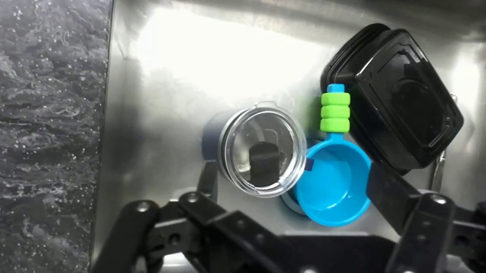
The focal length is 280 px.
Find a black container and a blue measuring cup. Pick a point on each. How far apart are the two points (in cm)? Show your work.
Black container: at (403, 102), depth ≈ 37.6 cm
Blue measuring cup: at (334, 182), depth ≈ 40.6 cm
Offset across the image ≈ 14.0 cm
Depth offset = 40.6 - 37.6 = 3.0 cm
Distance = √(offset across the image² + depth offset²) = √(14.0² + 3.0²) = 14.3 cm
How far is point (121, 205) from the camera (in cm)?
32.5
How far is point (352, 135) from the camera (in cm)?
41.6
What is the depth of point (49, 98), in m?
0.175
